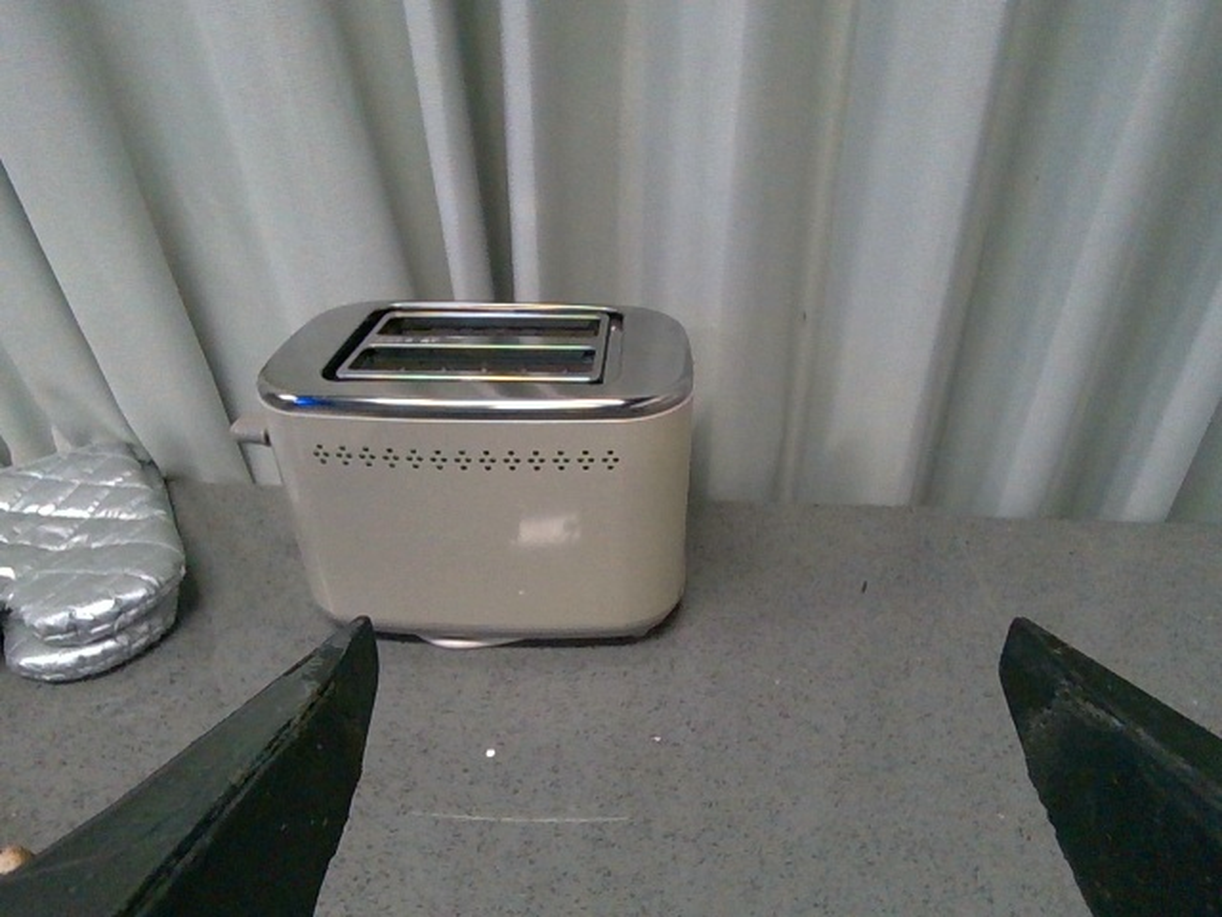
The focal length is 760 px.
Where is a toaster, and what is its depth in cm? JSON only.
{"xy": [485, 457], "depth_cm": 41.3}
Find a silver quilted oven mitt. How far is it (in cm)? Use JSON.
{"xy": [90, 545], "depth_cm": 53.3}
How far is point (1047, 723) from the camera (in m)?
0.090
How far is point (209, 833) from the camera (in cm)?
6.5
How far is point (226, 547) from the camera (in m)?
0.593
